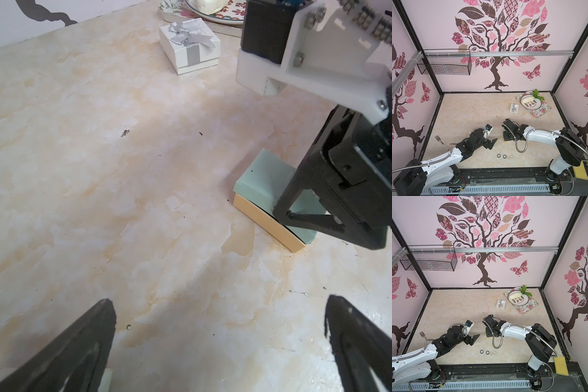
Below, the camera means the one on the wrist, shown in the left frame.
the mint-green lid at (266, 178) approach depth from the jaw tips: 0.121 meters.
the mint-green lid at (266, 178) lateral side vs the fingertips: Right.
